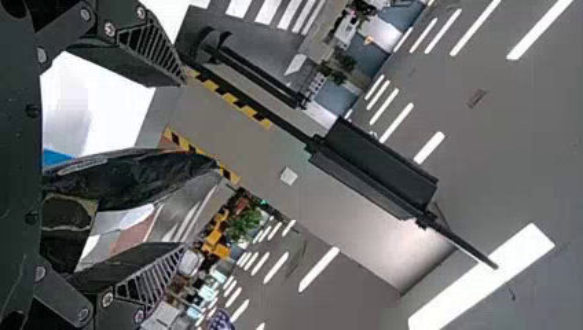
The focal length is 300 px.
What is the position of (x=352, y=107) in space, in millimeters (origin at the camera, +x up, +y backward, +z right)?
(1698, -9122, 1851)

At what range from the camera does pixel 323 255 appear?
14.848ft

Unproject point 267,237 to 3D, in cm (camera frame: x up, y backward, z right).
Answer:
(-178.2, -717.3, -59.6)

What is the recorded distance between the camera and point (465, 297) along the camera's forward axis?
81.80 inches

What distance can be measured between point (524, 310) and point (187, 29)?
2.613m

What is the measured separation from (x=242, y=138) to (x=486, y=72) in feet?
11.296

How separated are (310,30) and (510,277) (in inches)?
191.36

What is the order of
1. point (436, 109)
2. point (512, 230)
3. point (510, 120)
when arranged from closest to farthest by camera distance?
point (512, 230), point (510, 120), point (436, 109)

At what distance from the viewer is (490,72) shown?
378.1 centimetres

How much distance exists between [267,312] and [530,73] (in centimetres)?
508.9

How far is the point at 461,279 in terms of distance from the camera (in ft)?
7.228

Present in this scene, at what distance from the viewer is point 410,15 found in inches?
343.91

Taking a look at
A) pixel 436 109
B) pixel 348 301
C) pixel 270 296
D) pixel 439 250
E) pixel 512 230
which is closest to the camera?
pixel 512 230

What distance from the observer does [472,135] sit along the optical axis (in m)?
3.306

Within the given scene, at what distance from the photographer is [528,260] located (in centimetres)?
182.8

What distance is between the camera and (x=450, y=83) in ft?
15.512

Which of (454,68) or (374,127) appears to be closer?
(454,68)

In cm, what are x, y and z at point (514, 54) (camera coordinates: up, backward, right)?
(128.8, -347.9, 262.7)

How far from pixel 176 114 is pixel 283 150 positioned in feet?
3.041

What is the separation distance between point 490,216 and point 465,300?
71.6cm

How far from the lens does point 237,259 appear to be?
290.00 inches

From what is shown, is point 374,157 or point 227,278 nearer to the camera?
point 374,157
